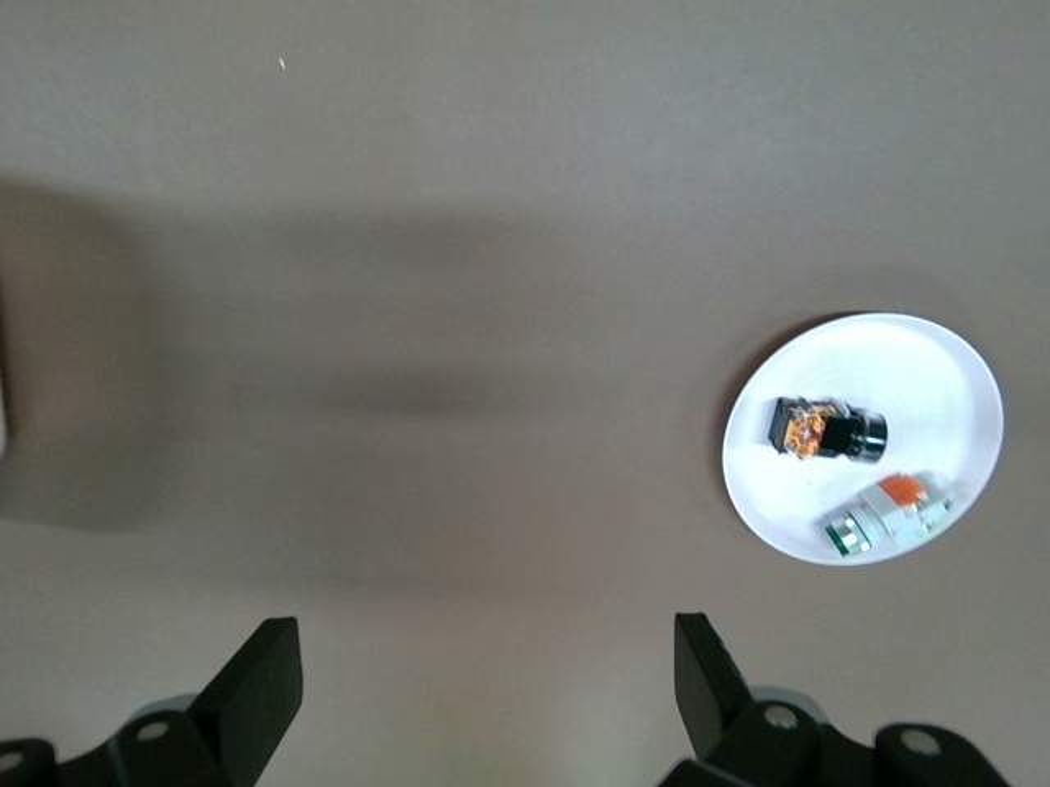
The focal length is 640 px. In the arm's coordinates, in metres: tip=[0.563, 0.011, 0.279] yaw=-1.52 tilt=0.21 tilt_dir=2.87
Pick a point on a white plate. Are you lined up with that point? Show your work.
White plate: pixel (934, 361)
Where the gripper would land: (535, 353)
Error right in the picture ≈ 0.265 m
Error up in the picture ≈ -0.004 m
Picture right, in the arm's axes = (cos(yaw), sin(yaw)) = (cos(-1.52), sin(-1.52)) = (0.051, -0.999)
Picture up, in the arm's axes = (-sin(yaw), cos(yaw)) = (0.999, 0.051)
Move = error right * picture right + error up * picture up = 0.265 * (0.051, -0.999) + (-0.004) * (0.999, 0.051) = (0.010, -0.265) m
Goal = tip + move = (0.563, 0.011) + (0.010, -0.265) = (0.573, -0.254) m
Distance to move = sqrt(0.010^2 + (-0.265)^2) = 0.265 m
Lined up (within 0.02 m)? 0.265 >= 0.02, so no
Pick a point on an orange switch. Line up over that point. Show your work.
Orange switch: pixel (827, 432)
Where the gripper would land: (535, 353)
Error right in the picture ≈ 0.191 m
Error up in the picture ≈ -0.045 m
Picture right, in the arm's axes = (cos(yaw), sin(yaw)) = (cos(-1.52), sin(-1.52)) = (0.051, -0.999)
Picture up, in the arm's axes = (-sin(yaw), cos(yaw)) = (0.999, 0.051)
Move = error right * picture right + error up * picture up = 0.191 * (0.051, -0.999) + (-0.045) * (0.999, 0.051) = (-0.035, -0.193) m
Goal = tip + move = (0.563, 0.011) + (-0.035, -0.193) = (0.528, -0.182) m
Distance to move = sqrt((-0.035)^2 + (-0.193)^2) = 0.196 m
Lined up already (within 0.02 m)? 0.196 >= 0.02, so no
